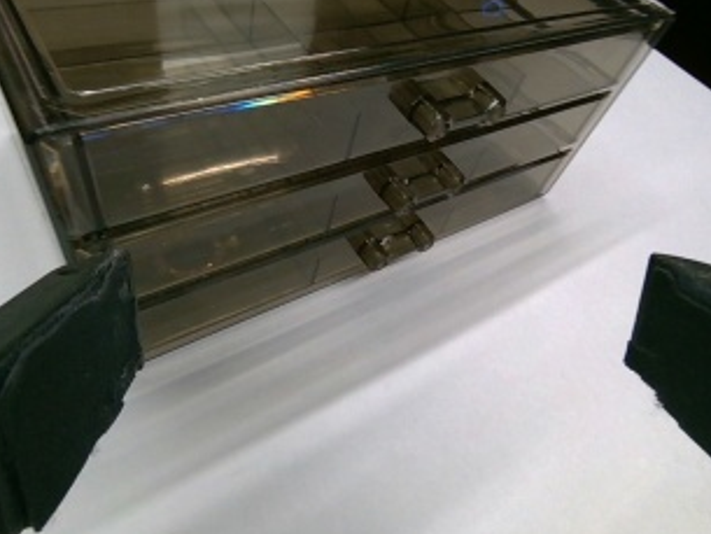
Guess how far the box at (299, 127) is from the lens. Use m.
0.131
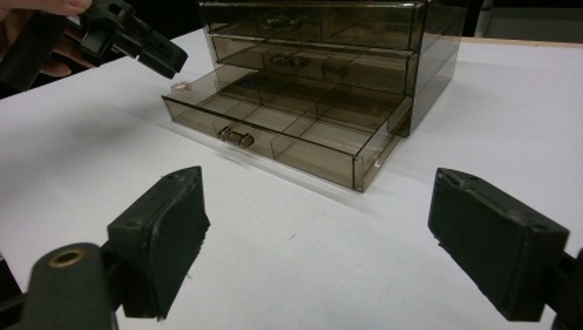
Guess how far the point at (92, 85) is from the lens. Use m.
0.469
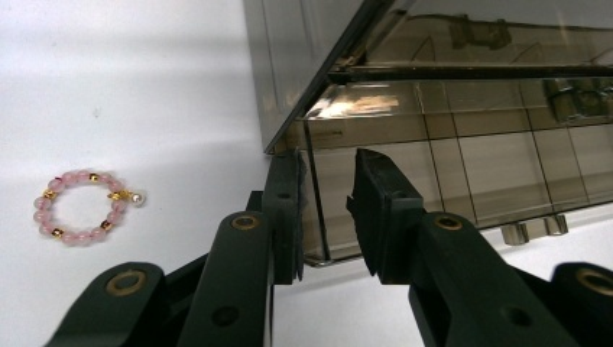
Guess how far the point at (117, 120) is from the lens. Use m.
0.120
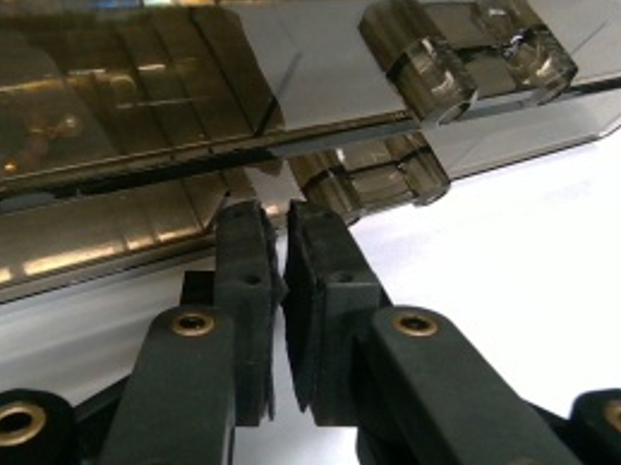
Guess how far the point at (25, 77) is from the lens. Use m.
0.051
